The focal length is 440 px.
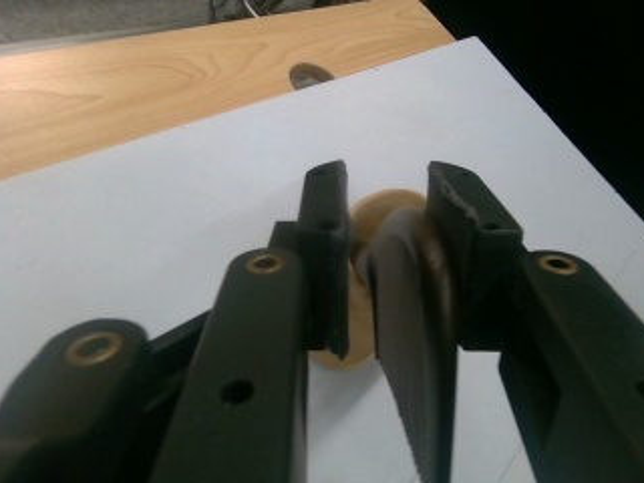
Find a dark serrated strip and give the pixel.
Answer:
(413, 333)

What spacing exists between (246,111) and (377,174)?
0.351ft

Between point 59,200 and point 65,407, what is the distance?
22.1 cm

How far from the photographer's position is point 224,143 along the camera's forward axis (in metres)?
0.299

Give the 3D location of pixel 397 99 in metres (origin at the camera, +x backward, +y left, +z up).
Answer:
(-0.393, -0.069, 0.129)

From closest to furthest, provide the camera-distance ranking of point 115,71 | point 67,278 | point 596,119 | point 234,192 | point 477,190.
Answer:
1. point 477,190
2. point 67,278
3. point 234,192
4. point 115,71
5. point 596,119

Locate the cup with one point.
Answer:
(381, 206)

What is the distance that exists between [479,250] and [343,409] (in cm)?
18.8

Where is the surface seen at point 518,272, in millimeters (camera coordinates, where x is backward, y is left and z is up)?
(-78, -36, -6)

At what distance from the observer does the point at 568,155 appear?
464 millimetres

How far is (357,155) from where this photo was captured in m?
0.340

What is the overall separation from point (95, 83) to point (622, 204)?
51.8 cm

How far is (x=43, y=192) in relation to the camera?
241 millimetres

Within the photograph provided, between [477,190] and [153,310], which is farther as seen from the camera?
[153,310]

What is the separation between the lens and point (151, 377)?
0.067 metres

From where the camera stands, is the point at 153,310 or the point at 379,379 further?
the point at 379,379

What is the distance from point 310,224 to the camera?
3.50 inches

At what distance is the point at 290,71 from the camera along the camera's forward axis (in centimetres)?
38.5

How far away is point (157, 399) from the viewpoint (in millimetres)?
67
